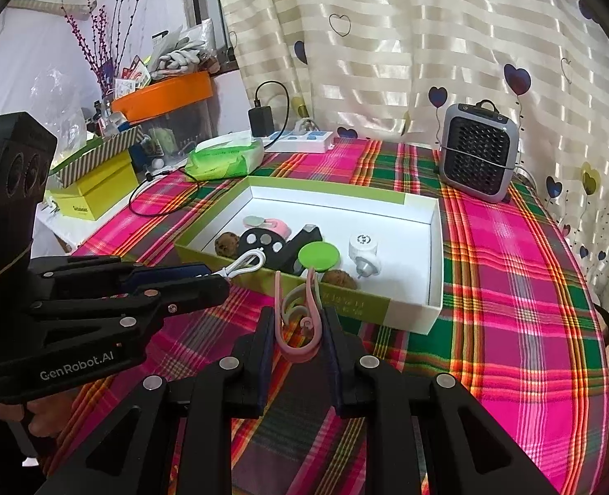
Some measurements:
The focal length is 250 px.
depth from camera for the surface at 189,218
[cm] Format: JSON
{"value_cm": 33.5}

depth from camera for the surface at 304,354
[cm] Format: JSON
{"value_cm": 10.1}

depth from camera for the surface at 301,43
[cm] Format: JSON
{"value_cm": 41.2}

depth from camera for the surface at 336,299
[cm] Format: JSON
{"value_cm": 18.1}

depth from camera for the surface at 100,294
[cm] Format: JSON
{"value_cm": 11.5}

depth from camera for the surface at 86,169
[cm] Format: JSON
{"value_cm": 33.1}

